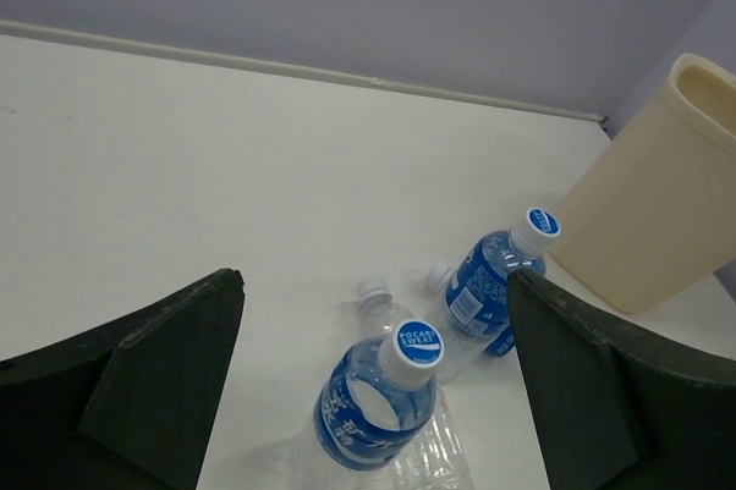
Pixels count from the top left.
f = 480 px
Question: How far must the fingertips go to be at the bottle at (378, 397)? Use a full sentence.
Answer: From the fingertips, the distance to the bottle at (378, 397) comes to 13.4 centimetres.

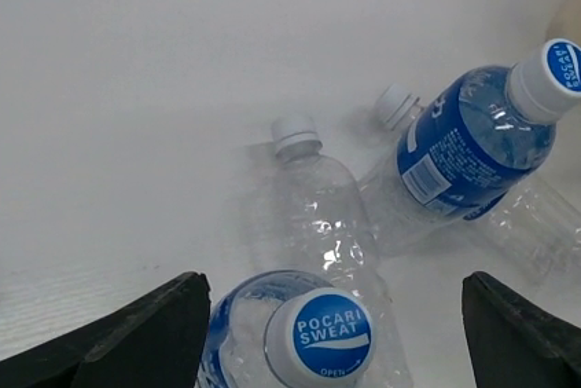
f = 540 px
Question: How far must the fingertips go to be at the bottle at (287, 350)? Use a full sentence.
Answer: From the fingertips, the distance to the bottle at (287, 350) comes to 2.5 centimetres.

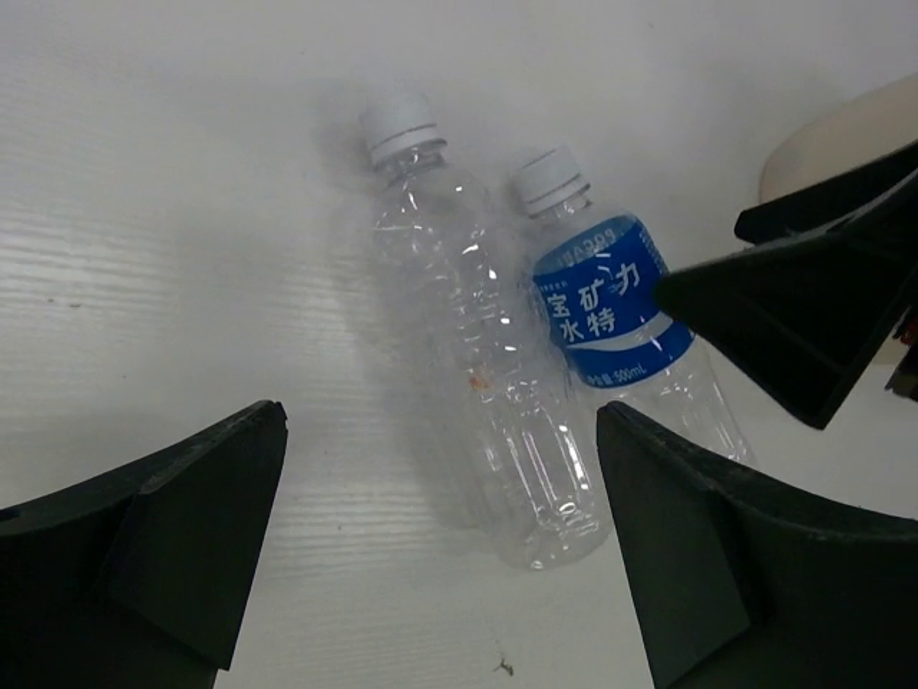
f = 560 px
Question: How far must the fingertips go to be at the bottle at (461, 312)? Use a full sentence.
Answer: From the fingertips, the distance to the bottle at (461, 312) comes to 13.5 centimetres.

